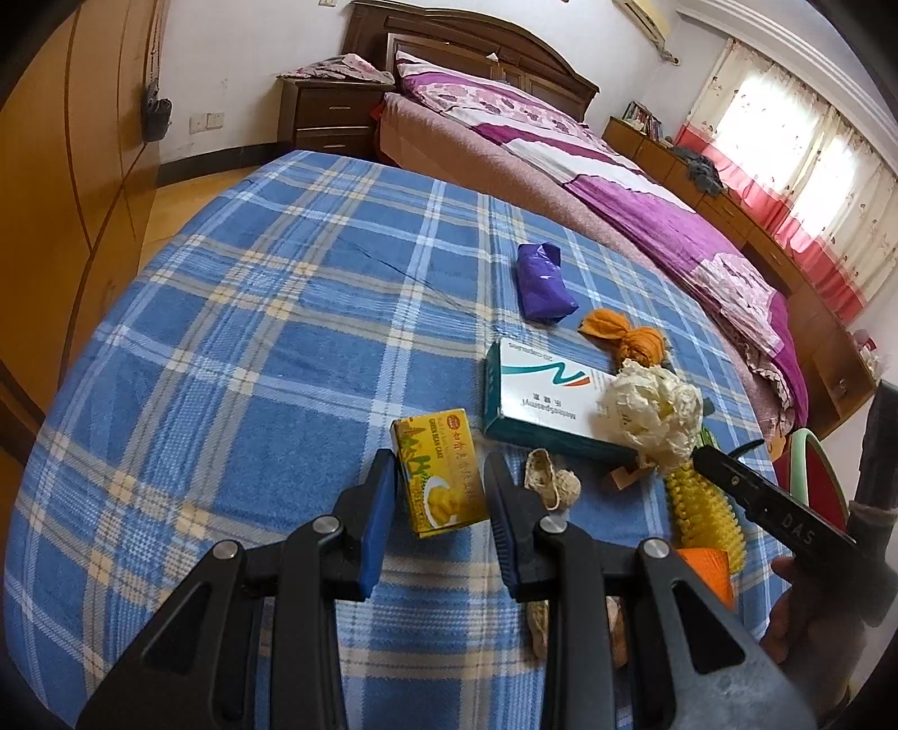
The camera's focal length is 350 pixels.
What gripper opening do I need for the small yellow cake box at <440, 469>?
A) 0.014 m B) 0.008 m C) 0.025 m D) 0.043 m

C

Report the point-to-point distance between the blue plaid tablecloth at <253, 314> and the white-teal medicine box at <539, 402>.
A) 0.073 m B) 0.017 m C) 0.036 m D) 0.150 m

D

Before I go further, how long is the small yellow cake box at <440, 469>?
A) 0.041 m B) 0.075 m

A

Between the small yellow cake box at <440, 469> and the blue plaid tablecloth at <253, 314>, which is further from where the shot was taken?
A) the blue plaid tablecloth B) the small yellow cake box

A

